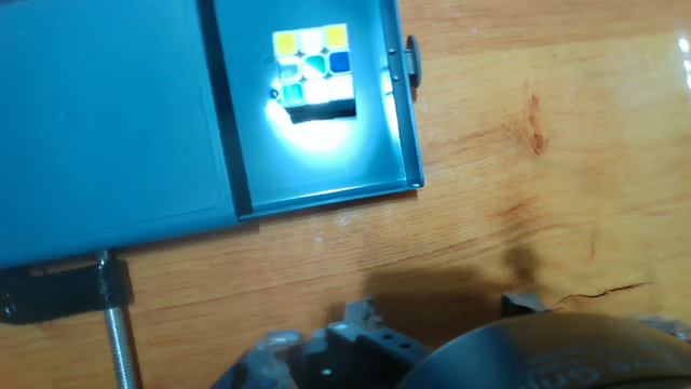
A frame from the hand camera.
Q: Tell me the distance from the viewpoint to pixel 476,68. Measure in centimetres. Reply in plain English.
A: I'd say 42.2 cm.
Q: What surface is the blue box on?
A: A wooden tabletop
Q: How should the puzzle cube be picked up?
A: Grip opposite sides gently and lift straight up
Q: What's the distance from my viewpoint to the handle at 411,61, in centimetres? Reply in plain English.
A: 38.2 cm.
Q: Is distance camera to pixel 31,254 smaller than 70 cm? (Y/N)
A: Y
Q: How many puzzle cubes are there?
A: One
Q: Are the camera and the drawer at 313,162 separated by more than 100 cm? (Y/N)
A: N
